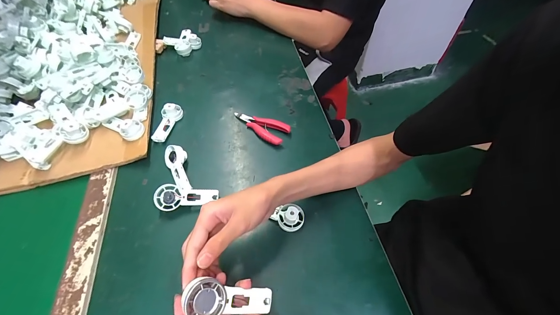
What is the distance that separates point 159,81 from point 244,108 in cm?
22.4

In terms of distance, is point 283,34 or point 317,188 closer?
point 317,188

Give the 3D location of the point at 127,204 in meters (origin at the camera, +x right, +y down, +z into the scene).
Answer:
(-0.246, 0.076, 0.394)

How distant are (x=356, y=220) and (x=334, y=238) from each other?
0.046 metres

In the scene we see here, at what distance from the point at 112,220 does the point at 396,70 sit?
5.207 feet

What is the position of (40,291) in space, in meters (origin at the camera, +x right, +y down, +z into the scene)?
(-0.366, 0.205, 0.375)

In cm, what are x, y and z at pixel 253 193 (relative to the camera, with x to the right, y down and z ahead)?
(-3.2, 4.3, 29.4)

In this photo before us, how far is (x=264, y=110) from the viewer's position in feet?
1.694

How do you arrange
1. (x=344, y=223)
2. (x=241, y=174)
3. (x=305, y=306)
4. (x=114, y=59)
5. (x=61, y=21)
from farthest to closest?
1. (x=61, y=21)
2. (x=114, y=59)
3. (x=241, y=174)
4. (x=344, y=223)
5. (x=305, y=306)

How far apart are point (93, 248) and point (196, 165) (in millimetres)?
189

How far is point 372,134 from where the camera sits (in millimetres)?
1565

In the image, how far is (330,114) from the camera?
1512 mm

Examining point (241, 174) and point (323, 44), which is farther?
point (323, 44)

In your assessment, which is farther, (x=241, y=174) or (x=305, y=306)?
(x=241, y=174)

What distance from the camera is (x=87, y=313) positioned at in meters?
0.308

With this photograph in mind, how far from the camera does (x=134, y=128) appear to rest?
1.462 ft

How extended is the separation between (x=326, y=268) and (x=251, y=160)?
8.56 inches

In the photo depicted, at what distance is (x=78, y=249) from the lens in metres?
0.354

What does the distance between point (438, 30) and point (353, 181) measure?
1500 millimetres

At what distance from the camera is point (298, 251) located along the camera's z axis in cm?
35.7

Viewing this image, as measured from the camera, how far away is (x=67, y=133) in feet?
1.386

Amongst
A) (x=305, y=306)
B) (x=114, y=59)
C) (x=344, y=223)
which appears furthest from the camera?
(x=114, y=59)

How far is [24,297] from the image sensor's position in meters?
0.363
